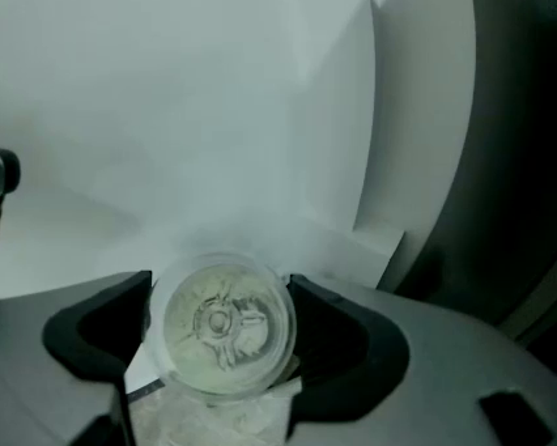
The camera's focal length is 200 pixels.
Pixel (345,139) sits 381 mm from the camera.
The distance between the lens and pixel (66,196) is 146 mm.
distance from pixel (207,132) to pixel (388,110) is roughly 363 mm
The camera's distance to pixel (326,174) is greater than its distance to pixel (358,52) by 183 mm.
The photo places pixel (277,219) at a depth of 493 mm.
